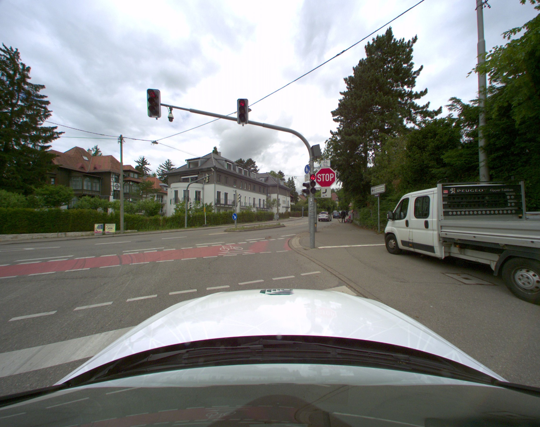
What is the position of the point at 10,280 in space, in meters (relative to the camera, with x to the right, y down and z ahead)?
(-6.40, 1.64, 4.92)

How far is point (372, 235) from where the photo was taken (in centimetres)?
1223

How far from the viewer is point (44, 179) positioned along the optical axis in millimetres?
29004

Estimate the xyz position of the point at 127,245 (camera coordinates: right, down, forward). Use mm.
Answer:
(-7837, 1723, 10795)

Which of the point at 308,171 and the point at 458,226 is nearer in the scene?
the point at 458,226

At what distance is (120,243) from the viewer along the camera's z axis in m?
11.7

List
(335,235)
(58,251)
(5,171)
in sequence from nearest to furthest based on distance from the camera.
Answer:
(58,251) < (335,235) < (5,171)

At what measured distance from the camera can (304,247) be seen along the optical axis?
9.20 metres

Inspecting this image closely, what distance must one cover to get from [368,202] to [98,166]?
52.7 metres

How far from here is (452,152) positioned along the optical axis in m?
7.90

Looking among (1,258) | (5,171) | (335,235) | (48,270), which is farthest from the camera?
(5,171)

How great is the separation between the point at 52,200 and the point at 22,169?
738 cm

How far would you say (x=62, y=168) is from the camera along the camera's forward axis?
124 ft

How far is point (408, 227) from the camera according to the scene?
6366 mm

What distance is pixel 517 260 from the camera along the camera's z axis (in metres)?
3.43

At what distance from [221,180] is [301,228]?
2315cm

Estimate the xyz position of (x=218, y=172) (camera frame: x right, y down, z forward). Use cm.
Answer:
(-1004, -717, 3695)

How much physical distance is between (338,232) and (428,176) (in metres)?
6.27

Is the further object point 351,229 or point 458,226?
point 351,229

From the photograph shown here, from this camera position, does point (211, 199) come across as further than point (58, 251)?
Yes

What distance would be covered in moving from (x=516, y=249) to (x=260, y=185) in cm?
4921

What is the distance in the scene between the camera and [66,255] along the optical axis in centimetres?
799

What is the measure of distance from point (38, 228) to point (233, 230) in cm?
1821
